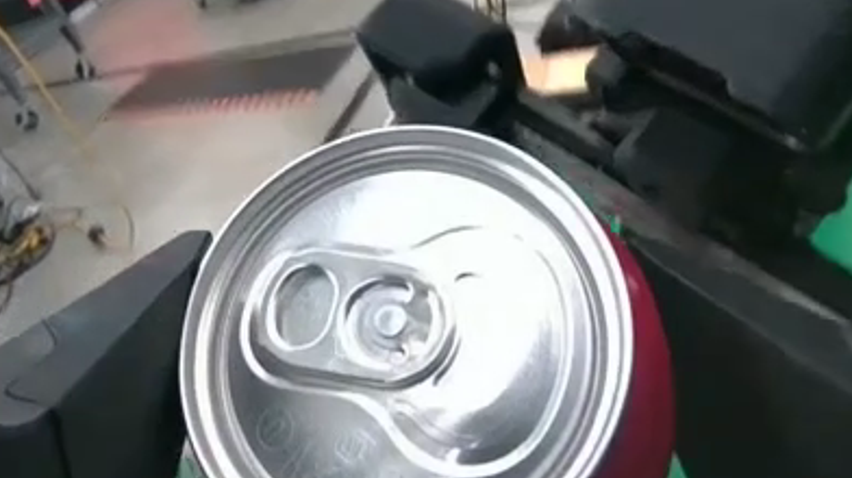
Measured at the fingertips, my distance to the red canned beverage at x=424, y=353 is 3 centimeters.
